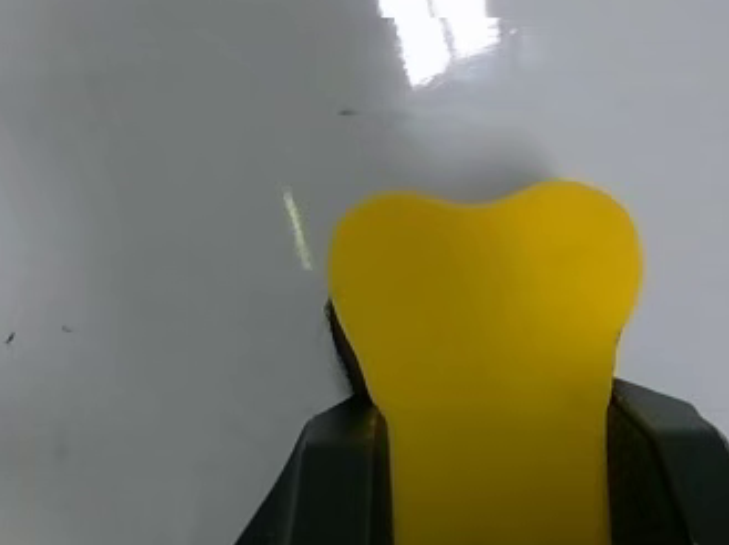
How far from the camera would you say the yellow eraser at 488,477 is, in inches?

Approximately 3 inches.

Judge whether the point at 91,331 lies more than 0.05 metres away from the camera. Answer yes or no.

yes

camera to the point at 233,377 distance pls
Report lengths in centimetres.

Estimated at 11 centimetres.

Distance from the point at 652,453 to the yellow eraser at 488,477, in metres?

Around 0.02 metres.

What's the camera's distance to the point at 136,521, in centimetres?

I'd estimate 11 centimetres.

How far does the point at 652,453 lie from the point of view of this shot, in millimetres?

The point at 652,453 sits about 74 millimetres away.

